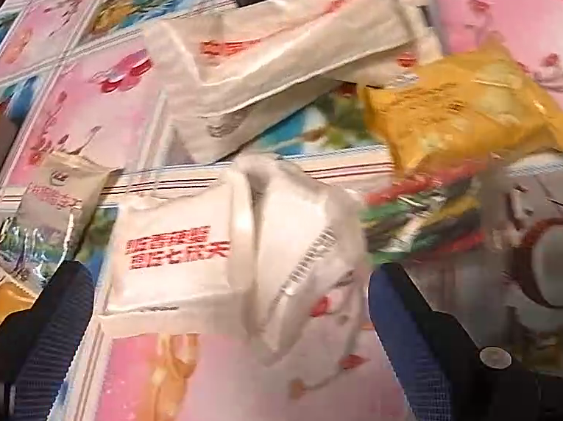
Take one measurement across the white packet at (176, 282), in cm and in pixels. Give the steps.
Physical span ≈ 5.9 cm
Edge pixels: (176, 198), (176, 333)
Span in pixels = 333 − 198 = 135 px
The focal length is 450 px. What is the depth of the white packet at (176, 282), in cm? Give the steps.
Distance from the camera = focal length × physical span ÷ span in pixels = 450 × 5.9 ÷ 135 = 19.7 cm
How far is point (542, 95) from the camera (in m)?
0.144
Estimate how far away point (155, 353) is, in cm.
18.0
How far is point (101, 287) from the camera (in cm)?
21.6
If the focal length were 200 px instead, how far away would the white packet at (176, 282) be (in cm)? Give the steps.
Distance from the camera = focal length × physical span ÷ span in pixels = 200 × 5.9 ÷ 135 = 8.7 cm
